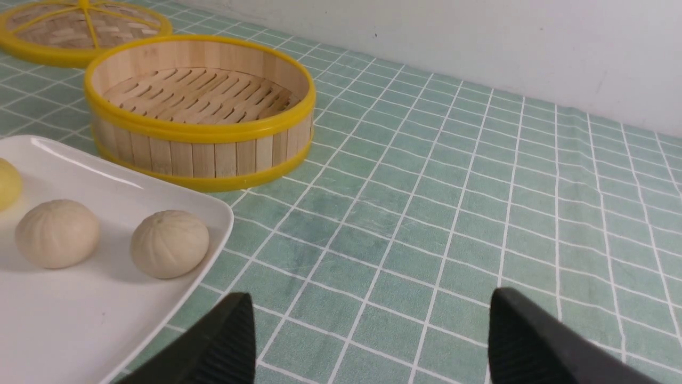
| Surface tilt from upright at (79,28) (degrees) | 77° |
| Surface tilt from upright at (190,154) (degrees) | 6° |
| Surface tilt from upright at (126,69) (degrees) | 6° |
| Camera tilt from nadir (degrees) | 55° |
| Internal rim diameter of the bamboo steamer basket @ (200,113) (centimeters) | 21.0 centimetres |
